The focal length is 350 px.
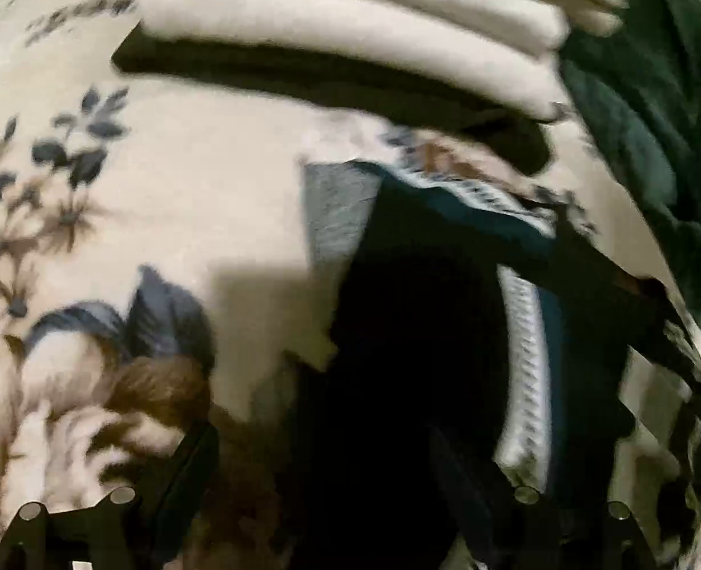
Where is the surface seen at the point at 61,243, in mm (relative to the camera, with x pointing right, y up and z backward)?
(-133, 25, -122)

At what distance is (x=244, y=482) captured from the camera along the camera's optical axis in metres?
0.114

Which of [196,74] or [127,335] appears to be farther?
[196,74]

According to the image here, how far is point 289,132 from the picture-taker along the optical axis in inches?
7.13

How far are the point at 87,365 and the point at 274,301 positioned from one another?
85mm

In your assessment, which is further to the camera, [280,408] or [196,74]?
[196,74]

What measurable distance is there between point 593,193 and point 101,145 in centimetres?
37.0

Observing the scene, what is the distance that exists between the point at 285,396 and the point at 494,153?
8.29 inches

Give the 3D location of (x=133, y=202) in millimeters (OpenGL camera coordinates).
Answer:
(-101, 43, -140)

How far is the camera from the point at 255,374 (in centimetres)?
13.1

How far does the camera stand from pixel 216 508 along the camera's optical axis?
0.106 m

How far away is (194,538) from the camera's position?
0.319ft

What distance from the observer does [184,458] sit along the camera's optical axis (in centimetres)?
7.6

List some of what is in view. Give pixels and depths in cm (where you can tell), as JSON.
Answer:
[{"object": "small black garment", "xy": [411, 342]}, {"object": "floral blanket", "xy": [52, 263], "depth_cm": 11.7}]

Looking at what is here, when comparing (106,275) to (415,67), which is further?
(415,67)

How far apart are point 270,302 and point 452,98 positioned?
0.164 meters

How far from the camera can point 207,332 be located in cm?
13.1

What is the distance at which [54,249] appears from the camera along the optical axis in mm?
119
